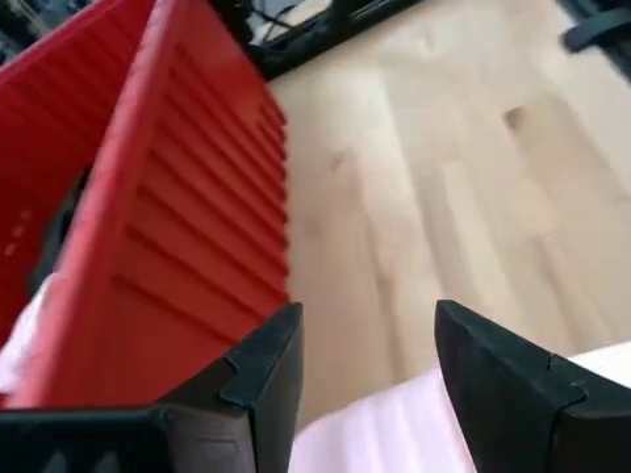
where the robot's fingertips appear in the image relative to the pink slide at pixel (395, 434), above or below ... above
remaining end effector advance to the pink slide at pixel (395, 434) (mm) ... 83
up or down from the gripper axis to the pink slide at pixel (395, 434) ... down
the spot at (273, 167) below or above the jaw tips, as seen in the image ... above
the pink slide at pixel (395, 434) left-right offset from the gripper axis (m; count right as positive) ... 0.025
